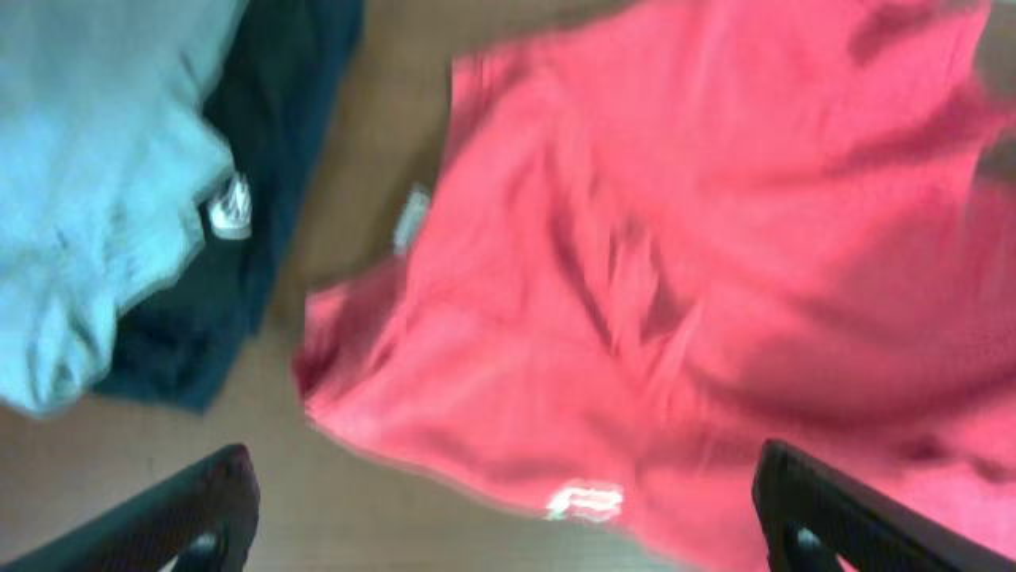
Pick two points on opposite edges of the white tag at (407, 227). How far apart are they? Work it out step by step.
True size ≈ 4.3 cm
Edges: (397, 253), (424, 187)
Apparent size = √((424 − 397)² + (253 − 187)²) = 71 px
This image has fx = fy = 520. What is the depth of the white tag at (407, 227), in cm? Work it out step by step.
Depth = focal length × true size ÷ apparent size = 520 × 4.3 ÷ 71 = 31.5 cm
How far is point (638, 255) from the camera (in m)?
0.318
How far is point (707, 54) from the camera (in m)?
0.316
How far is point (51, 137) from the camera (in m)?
0.208
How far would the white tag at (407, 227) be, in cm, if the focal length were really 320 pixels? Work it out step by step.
Depth = focal length × true size ÷ apparent size = 320 × 4.3 ÷ 71 = 19.4 cm
